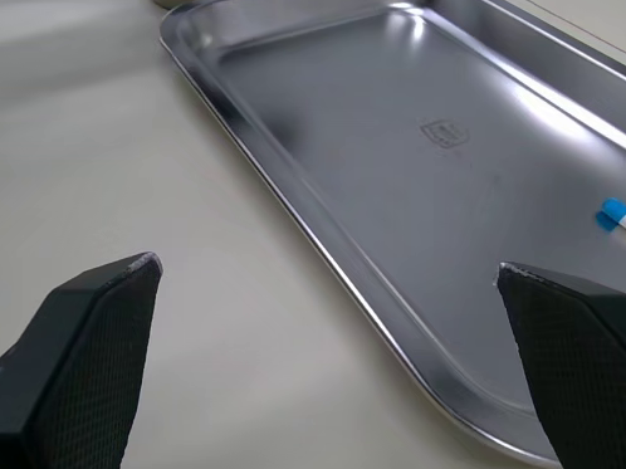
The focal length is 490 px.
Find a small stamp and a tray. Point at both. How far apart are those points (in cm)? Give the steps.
Small stamp: at (444, 132), depth ≈ 25.6 cm
Tray: at (306, 76), depth ≈ 28.9 cm
Offset in the image plane ≈ 8.2 cm
Depth offset = 28.9 - 25.6 = 3.3 cm
Straight-line distance = √(offset in the image plane² + depth offset²) = √(8.2² + 3.3²) = 8.8 cm
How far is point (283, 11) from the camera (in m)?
0.315
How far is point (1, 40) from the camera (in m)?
0.321
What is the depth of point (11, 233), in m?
0.211
